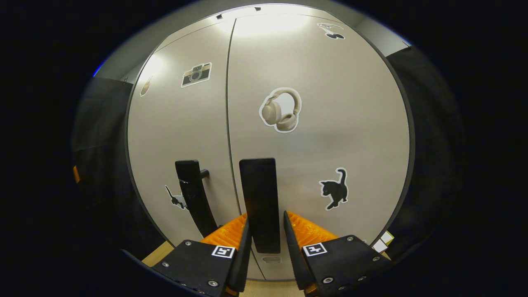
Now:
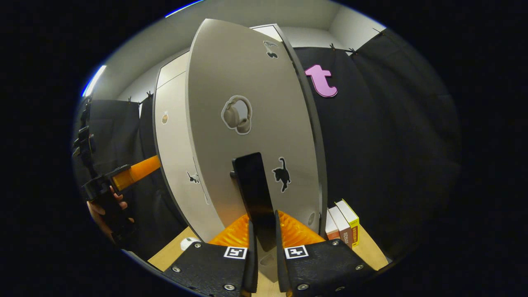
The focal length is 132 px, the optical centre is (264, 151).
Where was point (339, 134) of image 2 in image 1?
hidden
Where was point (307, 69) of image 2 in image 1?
hidden
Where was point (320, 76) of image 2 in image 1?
hidden
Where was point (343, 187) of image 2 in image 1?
hidden
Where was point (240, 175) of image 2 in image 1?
moved
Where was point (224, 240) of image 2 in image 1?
on the gripper
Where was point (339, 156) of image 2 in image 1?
hidden
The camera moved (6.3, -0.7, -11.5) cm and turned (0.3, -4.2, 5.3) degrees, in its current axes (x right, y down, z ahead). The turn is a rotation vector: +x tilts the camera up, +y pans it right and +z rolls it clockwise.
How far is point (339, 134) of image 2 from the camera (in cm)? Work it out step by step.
In image 1: hidden, so can't triangulate
Depth: about 71.2 cm
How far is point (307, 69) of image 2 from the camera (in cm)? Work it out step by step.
In image 1: hidden, so can't triangulate
Depth: about 70.5 cm
